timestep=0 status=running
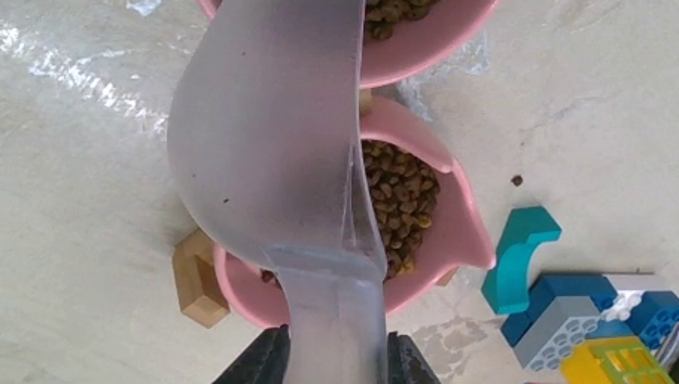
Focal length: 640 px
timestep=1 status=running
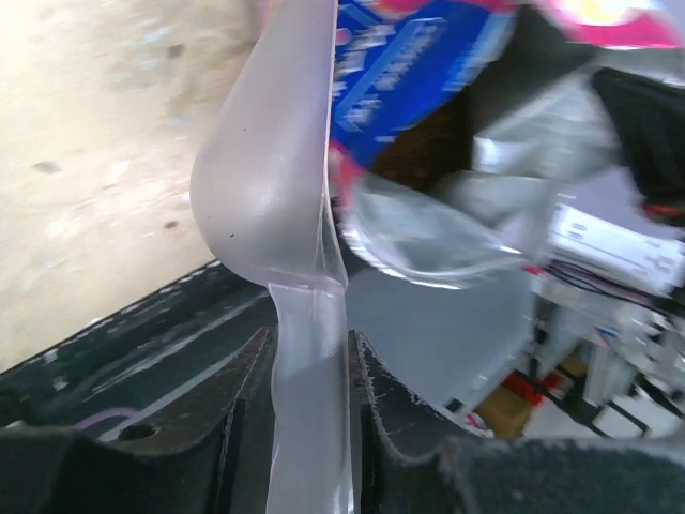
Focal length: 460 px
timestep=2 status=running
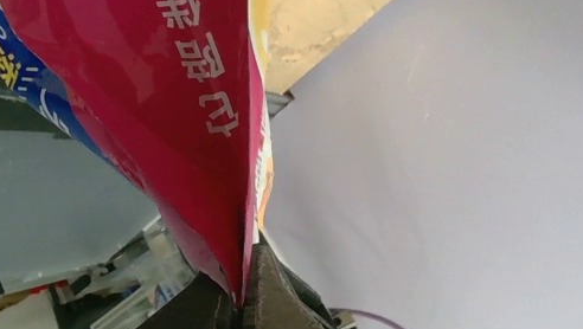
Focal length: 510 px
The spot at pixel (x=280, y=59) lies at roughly 73.5 centimeters from the camera.
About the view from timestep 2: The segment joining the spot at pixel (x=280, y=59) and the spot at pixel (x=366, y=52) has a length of 15.8 centimeters.
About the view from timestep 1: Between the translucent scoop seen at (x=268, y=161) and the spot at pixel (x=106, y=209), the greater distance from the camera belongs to the spot at pixel (x=106, y=209).
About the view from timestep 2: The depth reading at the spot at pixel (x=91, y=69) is 14.0 centimeters.
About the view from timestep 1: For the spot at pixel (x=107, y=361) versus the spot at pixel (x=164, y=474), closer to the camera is the spot at pixel (x=164, y=474).
